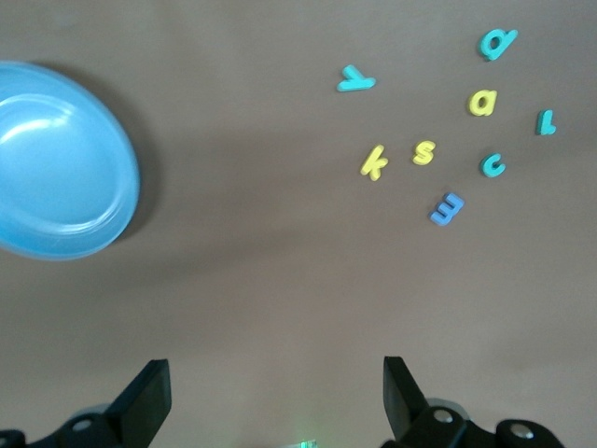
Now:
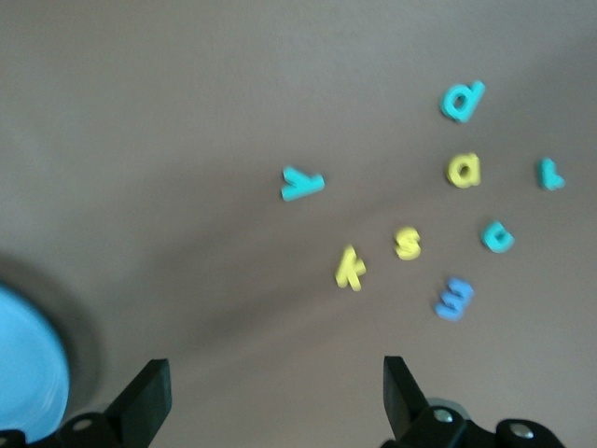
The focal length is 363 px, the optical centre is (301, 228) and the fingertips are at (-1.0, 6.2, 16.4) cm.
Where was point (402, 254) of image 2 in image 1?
[417, 159]
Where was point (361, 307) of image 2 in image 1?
[373, 195]
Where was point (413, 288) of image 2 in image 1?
[417, 191]
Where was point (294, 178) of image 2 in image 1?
[351, 75]
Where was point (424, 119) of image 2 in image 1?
[463, 52]
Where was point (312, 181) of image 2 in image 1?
[364, 81]
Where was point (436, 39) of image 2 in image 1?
out of view
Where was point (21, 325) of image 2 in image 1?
[108, 146]
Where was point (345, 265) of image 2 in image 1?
[372, 158]
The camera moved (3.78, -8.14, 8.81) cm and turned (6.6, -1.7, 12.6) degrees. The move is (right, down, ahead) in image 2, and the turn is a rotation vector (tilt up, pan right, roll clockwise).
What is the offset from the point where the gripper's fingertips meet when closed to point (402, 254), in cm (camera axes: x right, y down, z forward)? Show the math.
Same point in image 1: (417, 159)
Lens distortion: small
Without the rotation = (417, 159) rotated by (-6.6, 1.7, -12.6) degrees = (413, 176)
Parallax in y = 176 − 254 = -78 px
Pixels from centre = 176 − 228 = -52 px
Depth = (focal length × move down − pixels from centre × move ahead) ÷ parallax = (363 × (-8.14) − (-52) × 8.81) ÷ (-78) = (-2954.82 − (-458.12)) ÷ (-78) = -2496.7 ÷ (-78) = 32.0 cm
Right of the camera = (x − centre x) × depth ÷ focal length = (402 − 301) × 32.0 ÷ 363 = 8.9 cm
Down from the camera = (y − centre y) × depth ÷ focal length = (254 − 228) × 32.0 ÷ 363 = 2.3 cm
Offset = (right, down, depth) − fingertips = (8.9, 2.3, 32.0) − (-1.0, 6.2, 16.4) = (9.9, -3.9, 15.6) cm
Would closing now pinch that exact spot? no
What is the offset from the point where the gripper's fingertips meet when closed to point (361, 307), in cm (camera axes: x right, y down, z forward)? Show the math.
Same point in image 1: (373, 195)
Lens distortion: small
Without the rotation = (373, 195) rotated by (-6.6, 1.7, -12.6) degrees = (379, 220)
Parallax in y = 220 − 307 = -87 px
Pixels from centre = 220 − 228 = -8 px
Depth = (focal length × move down − pixels from centre × move ahead) ÷ parallax = (363 × (-8.14) − (-8) × 8.81) ÷ (-87) = (-2954.82 − (-70.48)) ÷ (-87) = -2884.34 ÷ (-87) = 33.2 cm
Right of the camera = (x − centre x) × depth ÷ focal length = (361 − 301) × 33.2 ÷ 363 = 5.5 cm
Down from the camera = (y − centre y) × depth ÷ focal length = (307 − 228) × 33.2 ÷ 363 = 7.2 cm
Offset = (right, down, depth) − fingertips = (5.5, 7.2, 33.2) − (-1.0, 6.2, 16.4) = (6.5, 1.0, 16.8) cm
Would closing now pinch that exact spot? no
